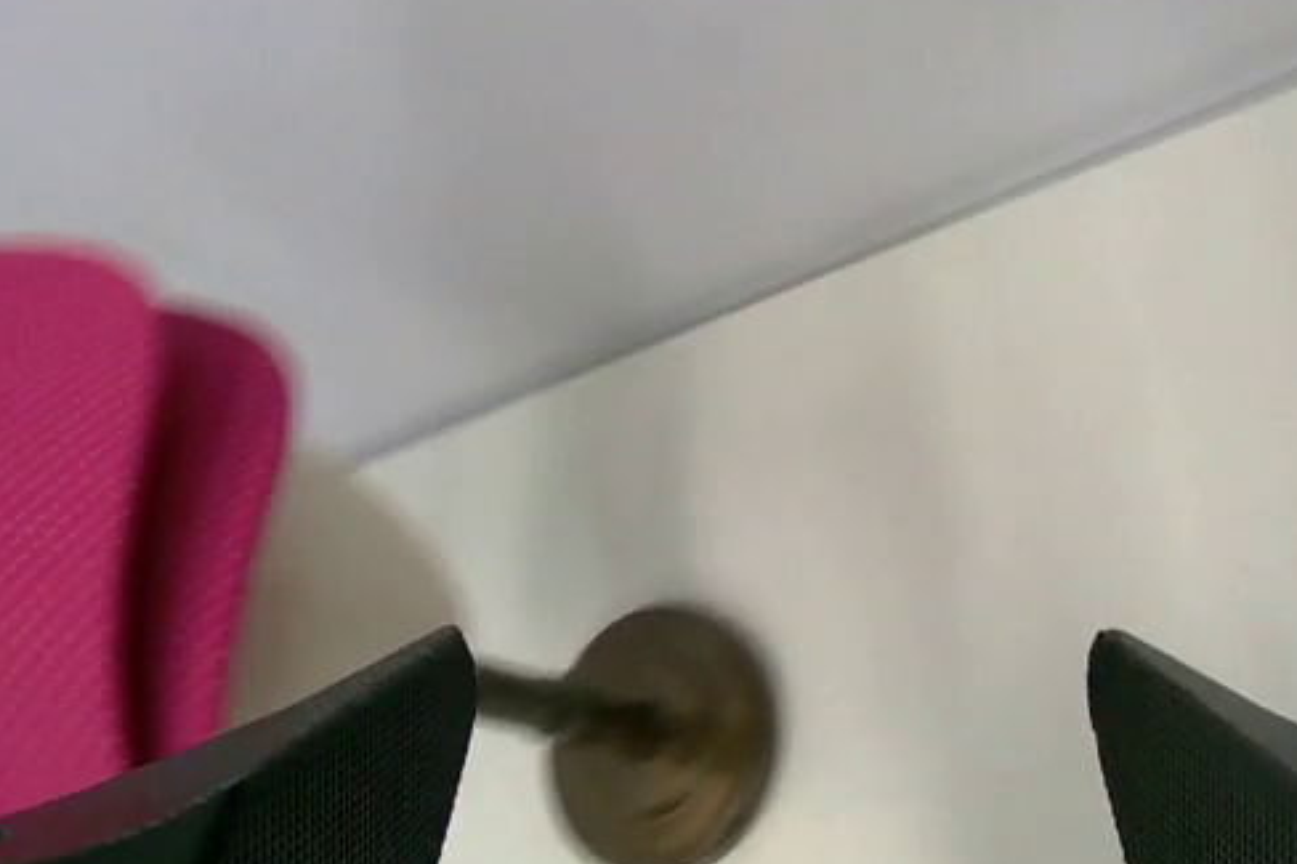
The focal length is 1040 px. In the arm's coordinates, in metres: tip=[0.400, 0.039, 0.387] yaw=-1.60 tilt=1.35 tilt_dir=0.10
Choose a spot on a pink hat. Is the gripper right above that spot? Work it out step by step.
Pink hat: at (65, 490)
Where the gripper would land: (1229, 850)
Gap right in the image: about -0.167 m
Gap up in the image: about 0.049 m
Image right, in the arm's axes = (cos(yaw), sin(yaw)) = (cos(-1.60), sin(-1.60)) = (-0.029, -1.000)
Image up, in the arm's axes = (-sin(yaw), cos(yaw)) = (1.000, -0.029)
Move = gap right * image right + gap up * image up = -0.167 * (-0.029, -1.000) + 0.049 * (1.000, -0.029) = (0.054, 0.166) m
Goal = tip + move = (0.400, 0.039) + (0.054, 0.166) = (0.454, 0.205) m
Length of the move = sqrt(0.054^2 + 0.166^2) = 0.175 m
Lined up (within 0.02 m)? 0.175 >= 0.02, so no
